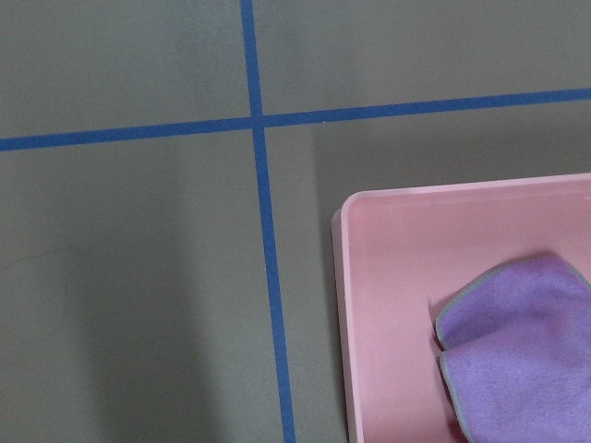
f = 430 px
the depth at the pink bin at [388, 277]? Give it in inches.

about 14.5 in

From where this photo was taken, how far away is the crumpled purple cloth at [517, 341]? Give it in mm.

about 346 mm

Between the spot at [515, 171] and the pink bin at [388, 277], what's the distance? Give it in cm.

about 14.8 cm

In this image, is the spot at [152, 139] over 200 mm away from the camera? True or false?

true

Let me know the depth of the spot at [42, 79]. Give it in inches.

about 13.8 in

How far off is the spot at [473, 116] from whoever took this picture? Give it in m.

about 0.375 m

